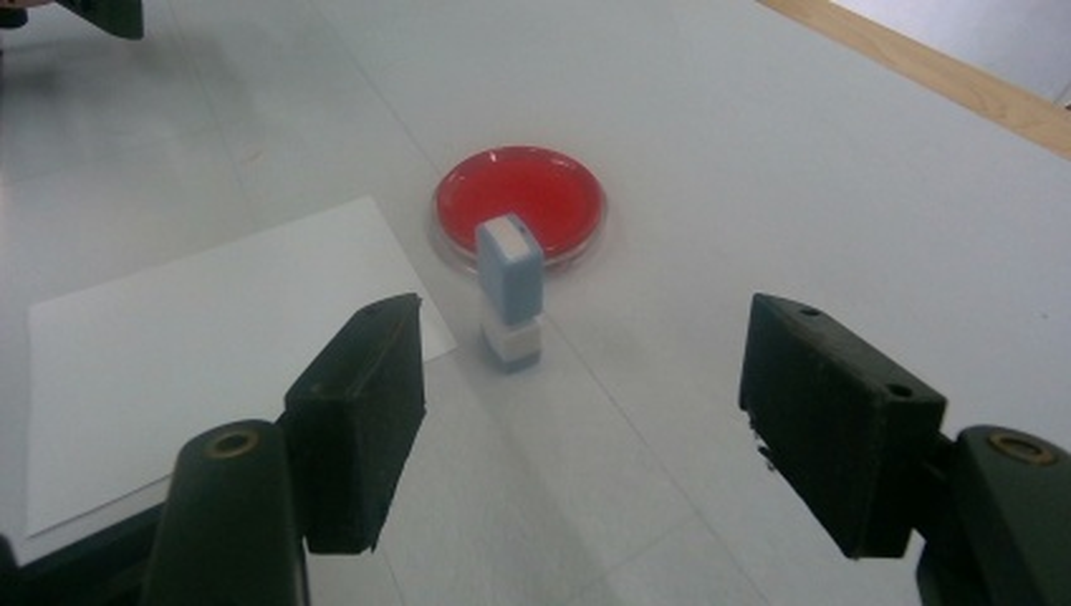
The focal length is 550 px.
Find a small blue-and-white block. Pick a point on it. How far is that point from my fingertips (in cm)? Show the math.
Where the fingertips would meet: at (577, 334), depth: about 11.2 cm
Small blue-and-white block: at (506, 246), depth: about 16.9 cm
Ahead = object depth - fingertip depth = 16.9 - 11.2 = 5.7 cm
Right of the fingertips: about -1.7 cm
Down from the fingertips: about -2.4 cm
Straight-line distance = sqrt(ahead^2 + right^2 + down^2) = sqrt(5.7^2 + (-1.7)^2 + (-2.4)^2) = 6.4 cm
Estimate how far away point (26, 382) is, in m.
0.205
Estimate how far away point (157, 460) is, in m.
0.186
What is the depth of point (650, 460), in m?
0.188
